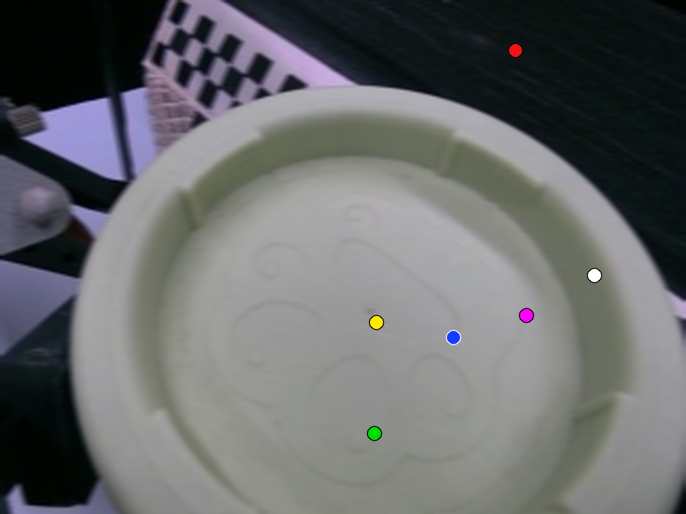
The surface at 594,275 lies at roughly 7.1 cm from the camera.
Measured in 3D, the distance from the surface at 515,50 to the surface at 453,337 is 13.4 cm.
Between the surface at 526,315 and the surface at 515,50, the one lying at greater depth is the surface at 515,50.
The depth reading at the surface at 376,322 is 7.0 cm.
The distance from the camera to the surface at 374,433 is 6.2 cm.
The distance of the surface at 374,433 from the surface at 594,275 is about 4.0 cm.
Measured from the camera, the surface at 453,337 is 7.0 cm away.
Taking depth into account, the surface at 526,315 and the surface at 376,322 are 2.3 cm apart.
